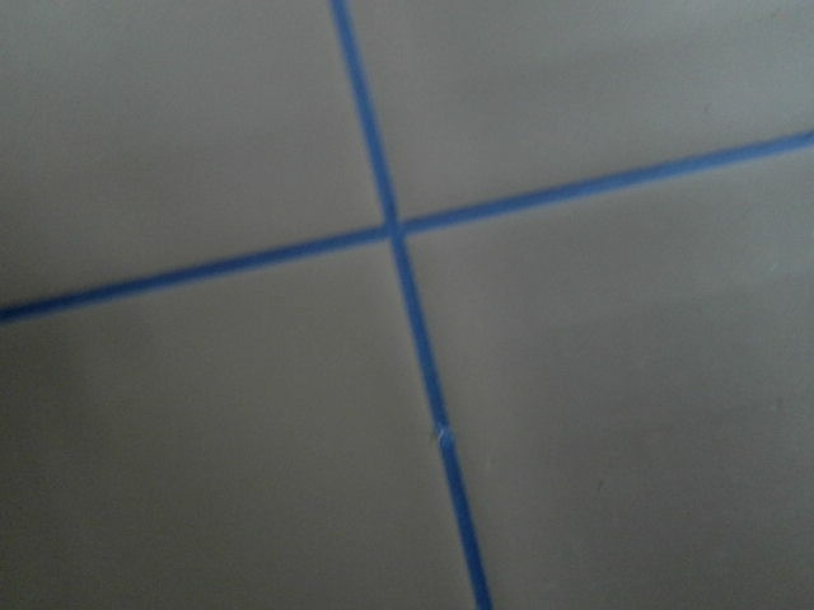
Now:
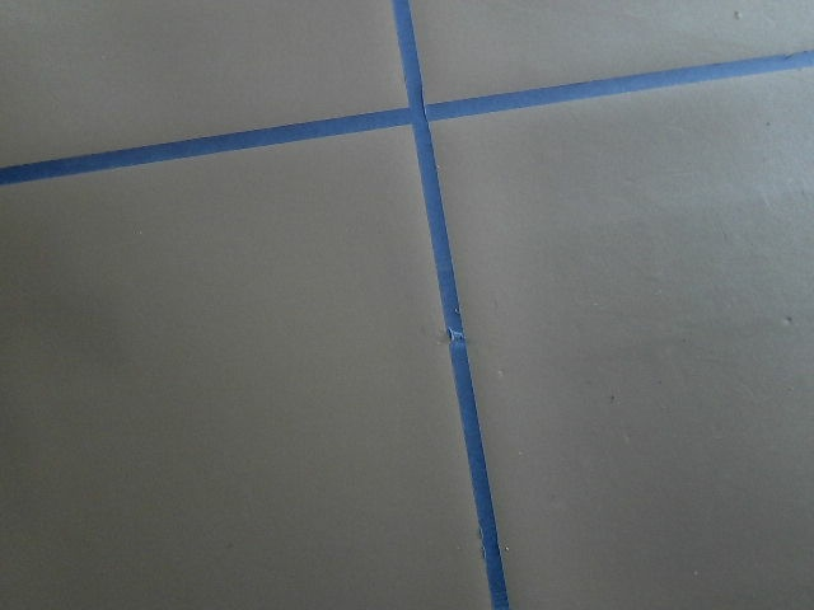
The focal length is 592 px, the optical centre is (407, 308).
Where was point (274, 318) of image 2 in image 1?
[270, 432]
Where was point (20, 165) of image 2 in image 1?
[33, 305]
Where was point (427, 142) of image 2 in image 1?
[405, 256]
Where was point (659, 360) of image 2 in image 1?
[645, 452]
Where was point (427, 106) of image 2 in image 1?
[402, 222]
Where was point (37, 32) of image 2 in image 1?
[37, 181]
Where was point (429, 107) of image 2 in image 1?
[403, 223]
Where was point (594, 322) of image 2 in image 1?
[578, 419]
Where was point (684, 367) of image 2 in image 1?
[671, 459]
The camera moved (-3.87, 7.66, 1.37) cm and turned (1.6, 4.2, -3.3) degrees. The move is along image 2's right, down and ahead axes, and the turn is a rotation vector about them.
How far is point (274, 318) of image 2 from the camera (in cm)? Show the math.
In image 1: (270, 432)
Lens distortion: small
Without the rotation = (270, 432) rotated by (-1.6, -4.2, 3.3) degrees = (215, 442)
Disparity in y = 442 − 318 = 124 px
Pixels from centre = 442 − 308 = 134 px
Depth = (focal length × move down − pixels from centre × move ahead) / disparity = (592 × 7.66 − 134 × 1.37) / 124 = (4534.72 − 183.58) / 124 = 4351.14 / 124 = 35.1 cm
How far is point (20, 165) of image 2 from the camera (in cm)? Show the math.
In image 1: (33, 305)
Lens distortion: small
Without the rotation = (33, 305) rotated by (-1.6, -4.2, 3.3) degrees = (-30, 298)
Disparity in y = 298 − 165 = 133 px
Pixels from centre = 298 − 308 = -10 px
Depth = (focal length × move down − pixels from centre × move ahead) / disparity = (592 × 7.66 − (-10) × 1.37) / 133 = (4534.72 − (-13.7)) / 133 = 4548.42 / 133 = 34.2 cm
